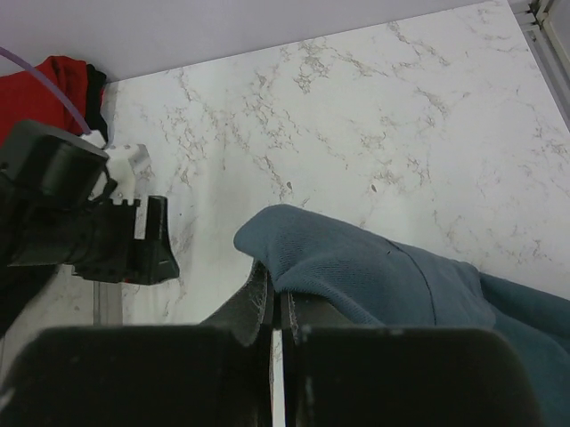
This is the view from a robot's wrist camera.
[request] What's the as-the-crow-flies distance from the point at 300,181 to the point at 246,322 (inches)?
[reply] 18.6 in
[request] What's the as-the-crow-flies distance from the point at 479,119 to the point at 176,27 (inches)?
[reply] 21.5 in
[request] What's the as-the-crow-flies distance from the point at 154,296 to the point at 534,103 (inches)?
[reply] 25.1 in
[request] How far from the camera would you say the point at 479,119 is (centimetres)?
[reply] 52.2 cm
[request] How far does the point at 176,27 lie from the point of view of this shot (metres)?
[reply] 0.639 m
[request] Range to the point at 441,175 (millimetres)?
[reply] 499 mm
